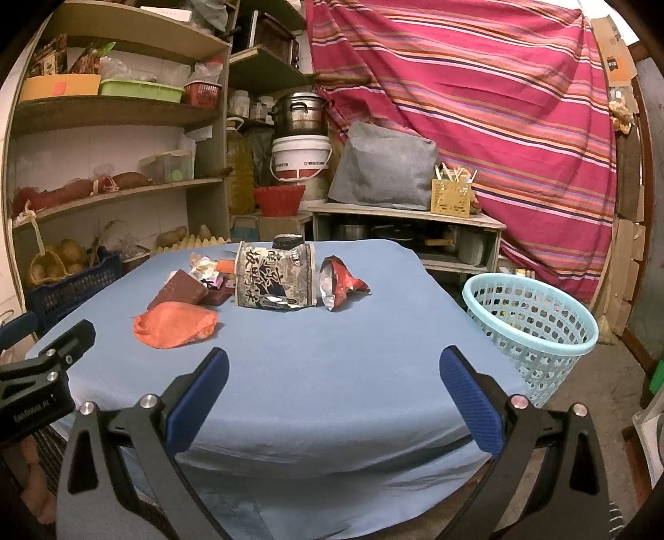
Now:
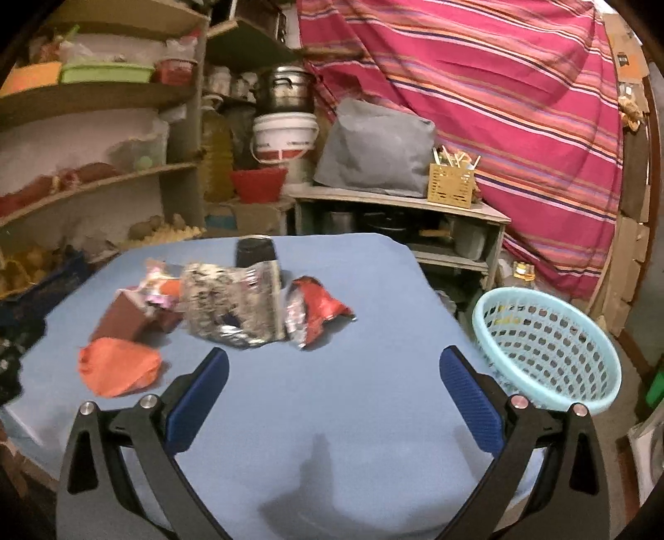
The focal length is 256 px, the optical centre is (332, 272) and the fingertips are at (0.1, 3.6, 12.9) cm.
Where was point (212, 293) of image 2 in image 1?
[263, 267]
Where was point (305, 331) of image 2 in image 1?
[333, 297]
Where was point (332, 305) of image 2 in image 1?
[353, 280]
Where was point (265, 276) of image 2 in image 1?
[305, 254]
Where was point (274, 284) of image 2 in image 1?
[311, 260]
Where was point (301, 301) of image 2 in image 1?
[331, 274]
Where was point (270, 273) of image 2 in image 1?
[308, 252]
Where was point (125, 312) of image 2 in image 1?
[185, 284]
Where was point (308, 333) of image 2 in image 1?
[335, 298]
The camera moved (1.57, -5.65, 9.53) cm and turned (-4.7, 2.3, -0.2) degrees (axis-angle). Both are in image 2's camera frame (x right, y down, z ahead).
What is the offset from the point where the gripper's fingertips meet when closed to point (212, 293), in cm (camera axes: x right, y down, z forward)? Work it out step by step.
Match in image 1: (263, 267)
Lens distortion: small
Corrected for the turn = (263, 267) rotated by (4.7, -2.3, 0.2) degrees = (252, 245)
Shift in y = 245 - 293 = -48 px
Pixels from centre = 245 - 272 = -27 px
Depth = (focal length * move down - pixels from centre * move ahead) / shift = (256 * (-5.65) - (-27) * 9.53) / (-48) = (-1446.4 - (-257.31)) / (-48) = -1189.09 / (-48) = 24.8 cm
Right of the camera: about -12.7 cm
Down from the camera: about 2.1 cm
Offset = (right, down, depth) - fingertips = (-12.7, 2.1, 24.8) - (0.1, 3.6, 12.9) = (-12.8, -1.5, 11.9) cm
Is that point where the fingertips would close? no
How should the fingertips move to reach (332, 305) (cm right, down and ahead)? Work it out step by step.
Match in image 1: (353, 280)
Lens distortion: small
Corrected for the turn = (353, 280) rotated by (4.7, -2.3, 0.2) degrees = (343, 259)
Shift in y = 259 - 305 = -46 px
Pixels from centre = 259 - 272 = -13 px
Depth = (focal length * move down - pixels from centre * move ahead) / shift = (256 * (-5.65) - (-13) * 9.53) / (-46) = (-1446.4 - (-123.89)) / (-46) = -1322.51 / (-46) = 28.8 cm
Right of the camera = (x - centre x) * depth / focal length = (332 - 332) * 28.8 / 256 = 0.0 cm
Down from the camera = (y - centre y) * depth / focal length = (305 - 272) * 28.8 / 256 = 3.7 cm
Offset = (right, down, depth) - fingertips = (0.0, 3.7, 28.8) - (0.1, 3.6, 12.9) = (-0.1, 0.1, 15.9) cm
Is that point where the fingertips would close? no
